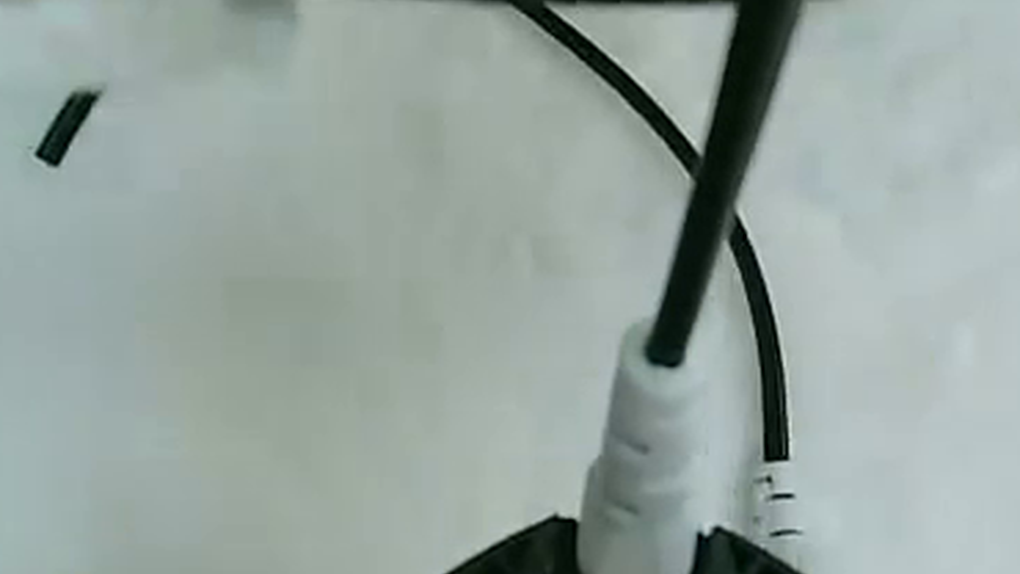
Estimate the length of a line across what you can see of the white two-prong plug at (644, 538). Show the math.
Physical span ≈ 1.2 cm
Opposite edges: (580, 529), (695, 546)
Span in the image = √((695 - 580)² + (546 - 529)²) = 116 px
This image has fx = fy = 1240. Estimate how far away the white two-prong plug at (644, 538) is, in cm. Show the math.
Depth = focal length × physical span / span in the image = 1240 × 1.2 / 116 = 12.8 cm
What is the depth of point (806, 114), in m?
0.25
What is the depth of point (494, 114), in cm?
24.5
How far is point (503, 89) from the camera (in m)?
0.25
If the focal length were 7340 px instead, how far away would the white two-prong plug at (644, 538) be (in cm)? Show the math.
Depth = focal length × physical span / span in the image = 7340 × 1.2 / 116 = 75.9 cm
